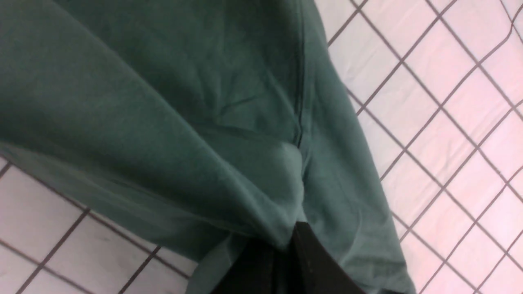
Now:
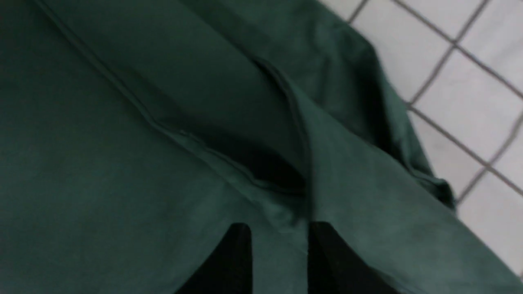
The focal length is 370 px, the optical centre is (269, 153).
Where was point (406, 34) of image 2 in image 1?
out of view
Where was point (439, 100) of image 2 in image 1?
out of view
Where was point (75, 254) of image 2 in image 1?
out of view
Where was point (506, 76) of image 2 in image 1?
out of view
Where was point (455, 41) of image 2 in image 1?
out of view
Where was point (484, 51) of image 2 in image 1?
out of view
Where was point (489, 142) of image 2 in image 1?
out of view
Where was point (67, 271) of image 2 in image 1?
out of view
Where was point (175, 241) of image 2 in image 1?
out of view
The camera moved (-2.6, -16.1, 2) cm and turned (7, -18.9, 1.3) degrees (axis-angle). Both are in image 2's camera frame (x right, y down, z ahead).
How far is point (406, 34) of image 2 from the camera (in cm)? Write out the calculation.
Match in image 1: out of view, so can't triangulate
Estimated depth ≈ 23.8 cm
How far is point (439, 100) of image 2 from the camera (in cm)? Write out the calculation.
Match in image 1: out of view, so can't triangulate
Estimated depth ≈ 24.1 cm
